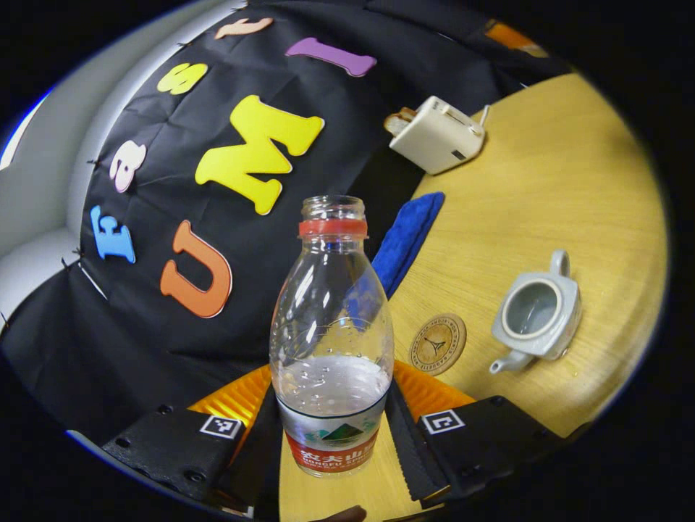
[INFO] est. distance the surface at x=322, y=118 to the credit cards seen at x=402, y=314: Not in view
